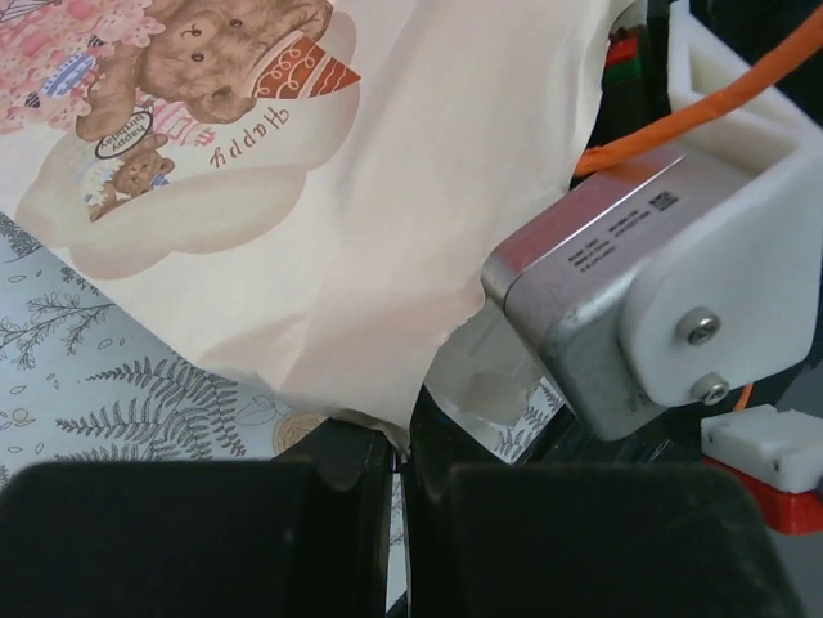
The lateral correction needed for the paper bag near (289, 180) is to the left.
